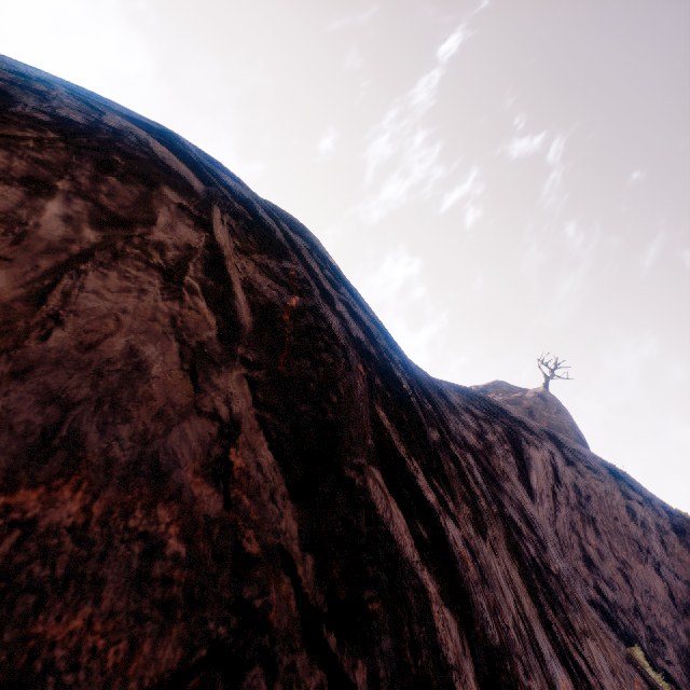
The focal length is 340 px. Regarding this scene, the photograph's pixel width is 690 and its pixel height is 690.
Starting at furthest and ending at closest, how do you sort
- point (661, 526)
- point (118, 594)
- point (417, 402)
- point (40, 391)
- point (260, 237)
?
point (661, 526) → point (417, 402) → point (260, 237) → point (40, 391) → point (118, 594)

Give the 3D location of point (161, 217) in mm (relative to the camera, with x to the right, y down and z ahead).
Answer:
(-482, -335, 904)

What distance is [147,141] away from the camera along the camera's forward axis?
1.09 m

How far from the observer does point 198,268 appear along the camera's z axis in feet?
3.02

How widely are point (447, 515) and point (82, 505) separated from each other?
4.64 feet

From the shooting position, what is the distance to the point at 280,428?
87 centimetres

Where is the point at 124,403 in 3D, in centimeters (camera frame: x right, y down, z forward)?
(-38, 10, 60)

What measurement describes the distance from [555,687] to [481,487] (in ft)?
4.19

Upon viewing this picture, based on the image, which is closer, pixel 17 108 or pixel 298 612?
pixel 298 612

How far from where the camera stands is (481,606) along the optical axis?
130 cm

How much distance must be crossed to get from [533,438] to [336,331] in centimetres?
1008

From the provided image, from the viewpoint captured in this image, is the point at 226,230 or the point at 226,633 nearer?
the point at 226,633

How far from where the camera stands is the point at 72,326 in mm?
603

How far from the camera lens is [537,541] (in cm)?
436

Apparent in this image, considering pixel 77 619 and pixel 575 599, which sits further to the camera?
pixel 575 599

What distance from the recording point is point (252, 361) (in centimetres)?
91

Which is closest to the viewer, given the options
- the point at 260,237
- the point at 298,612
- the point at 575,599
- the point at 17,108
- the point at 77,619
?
the point at 77,619

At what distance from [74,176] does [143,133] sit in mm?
471

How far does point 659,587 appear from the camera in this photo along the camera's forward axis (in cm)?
1011

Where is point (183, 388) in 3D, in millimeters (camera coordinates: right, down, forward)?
(-329, 89, 705)

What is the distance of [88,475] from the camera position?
51cm

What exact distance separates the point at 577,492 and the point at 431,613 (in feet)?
39.5

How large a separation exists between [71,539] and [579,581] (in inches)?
418
